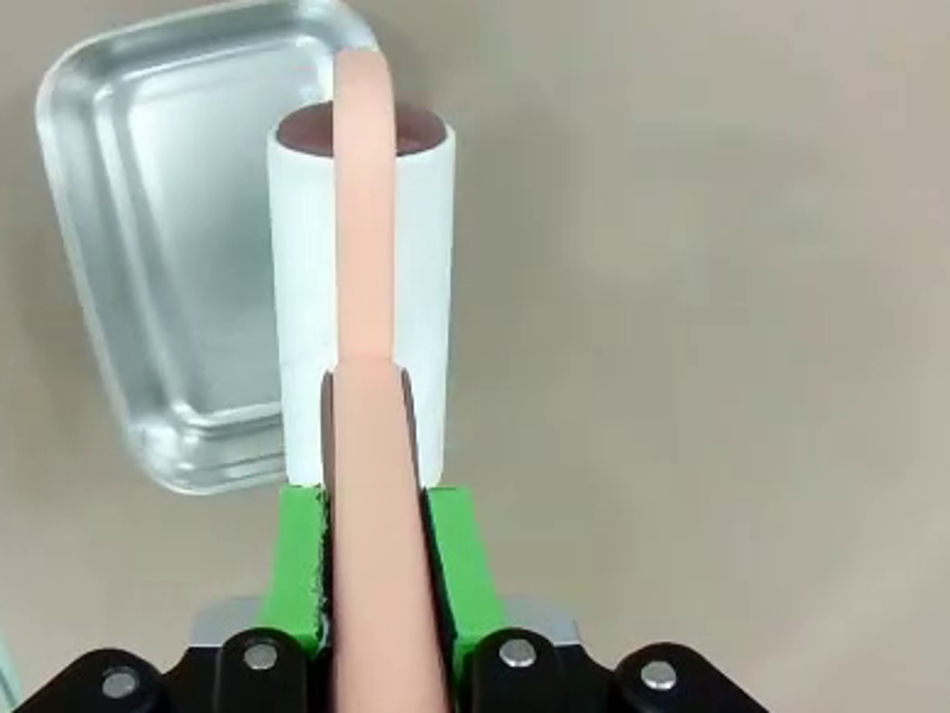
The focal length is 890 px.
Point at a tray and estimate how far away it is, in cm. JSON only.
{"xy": [160, 111], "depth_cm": 36.4}
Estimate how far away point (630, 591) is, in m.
0.451
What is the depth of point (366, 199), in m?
0.180
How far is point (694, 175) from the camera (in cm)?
40.3
